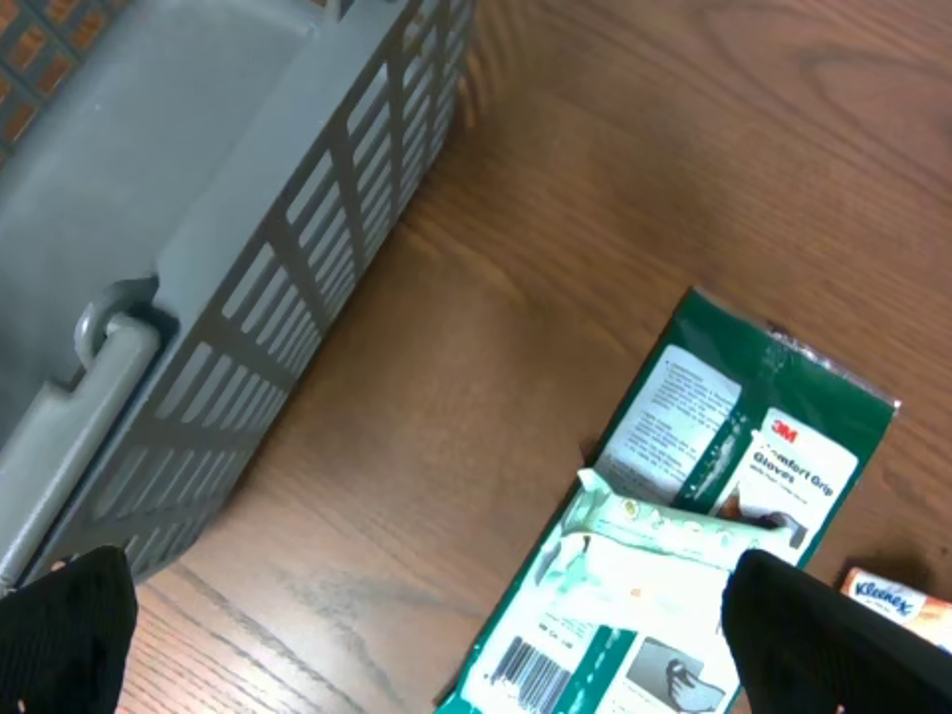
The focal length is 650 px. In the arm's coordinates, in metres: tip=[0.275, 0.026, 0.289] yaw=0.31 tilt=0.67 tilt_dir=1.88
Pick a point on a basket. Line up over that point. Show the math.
Basket: pixel (94, 205)
Spot straight below the gripper: (417, 521)
Gap right in the picture ≈ -0.205 m
Gap up in the picture ≈ 0.189 m
Picture right, in the arm's axes = (cos(yaw), sin(yaw)) = (cos(0.31), sin(0.31)) = (0.952, 0.305)
Picture up, in the arm's axes = (-sin(yaw), cos(yaw)) = (-0.305, 0.952)
Move = gap right × picture right + gap up × picture up = -0.205 × (0.952, 0.305) + 0.189 × (-0.305, 0.952) = (-0.253, 0.117) m
Target = tip + move = (0.275, 0.026) + (-0.253, 0.117) = (0.022, 0.143) m
Distance to move = √((-0.253)² + 0.117²) = 0.279 m
Lined up to begin with (within 0.02 m)? 0.279 ≥ 0.02, so no
